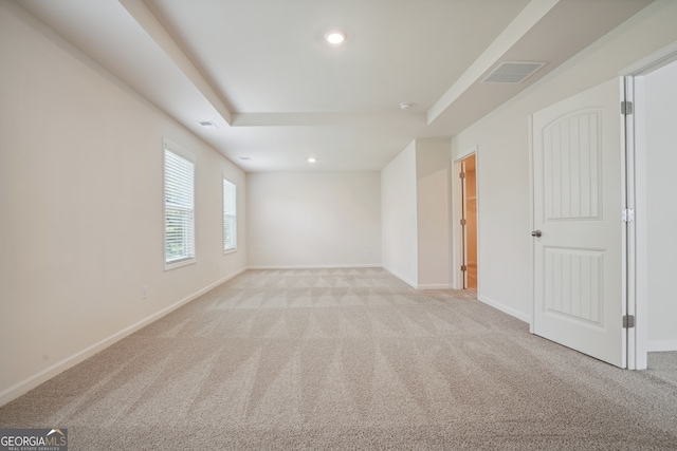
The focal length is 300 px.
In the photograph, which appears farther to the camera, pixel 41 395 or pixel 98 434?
pixel 41 395

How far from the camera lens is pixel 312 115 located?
4.29 m

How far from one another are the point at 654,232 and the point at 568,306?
0.89 m

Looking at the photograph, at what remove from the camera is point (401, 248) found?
608cm

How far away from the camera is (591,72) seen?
2.44 m

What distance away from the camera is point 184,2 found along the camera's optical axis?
2166mm

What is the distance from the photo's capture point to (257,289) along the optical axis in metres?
5.12

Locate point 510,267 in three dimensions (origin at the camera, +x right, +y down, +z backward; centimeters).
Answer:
(200, 49, -350)

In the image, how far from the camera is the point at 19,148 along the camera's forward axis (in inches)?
74.5

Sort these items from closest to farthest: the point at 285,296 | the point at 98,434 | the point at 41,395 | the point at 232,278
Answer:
the point at 98,434
the point at 41,395
the point at 285,296
the point at 232,278

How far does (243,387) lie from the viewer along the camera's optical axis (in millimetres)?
1935

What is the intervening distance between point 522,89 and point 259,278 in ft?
17.9

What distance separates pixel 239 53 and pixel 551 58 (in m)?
2.79

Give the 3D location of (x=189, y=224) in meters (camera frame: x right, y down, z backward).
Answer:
(-2.24, -0.02, -4.52)

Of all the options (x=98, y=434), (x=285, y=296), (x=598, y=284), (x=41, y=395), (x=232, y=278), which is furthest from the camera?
(x=232, y=278)

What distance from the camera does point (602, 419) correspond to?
5.14 ft

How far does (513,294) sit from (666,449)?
84.5 inches

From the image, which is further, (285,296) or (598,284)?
(285,296)

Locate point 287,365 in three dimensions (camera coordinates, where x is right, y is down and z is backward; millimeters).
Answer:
(-381, 1045, -2234)

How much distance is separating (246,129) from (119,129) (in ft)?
5.88

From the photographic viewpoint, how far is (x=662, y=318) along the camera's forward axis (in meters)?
2.43

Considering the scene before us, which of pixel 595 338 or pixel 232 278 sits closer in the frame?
pixel 595 338

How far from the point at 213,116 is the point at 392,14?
101 inches
